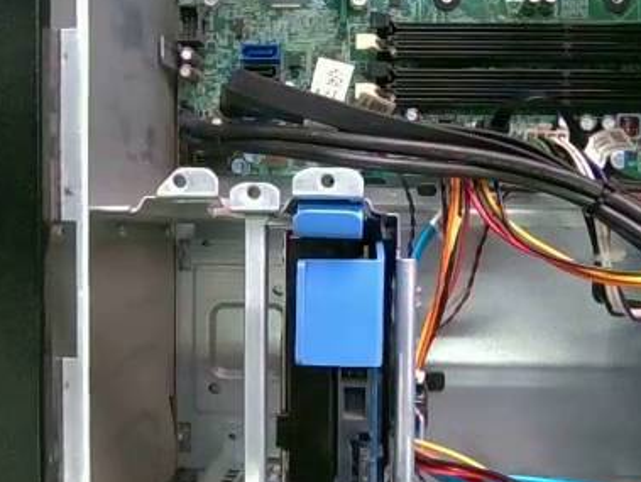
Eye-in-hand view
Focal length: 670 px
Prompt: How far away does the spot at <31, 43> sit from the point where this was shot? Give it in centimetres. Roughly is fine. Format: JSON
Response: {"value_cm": 15}

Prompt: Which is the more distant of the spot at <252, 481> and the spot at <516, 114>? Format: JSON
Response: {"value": "spot at <516, 114>"}

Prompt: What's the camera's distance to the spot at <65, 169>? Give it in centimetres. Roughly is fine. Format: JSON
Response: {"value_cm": 16}

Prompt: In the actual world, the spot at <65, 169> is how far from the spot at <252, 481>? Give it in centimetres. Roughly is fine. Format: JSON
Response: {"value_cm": 9}

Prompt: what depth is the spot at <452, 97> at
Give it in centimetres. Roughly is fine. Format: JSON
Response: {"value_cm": 29}

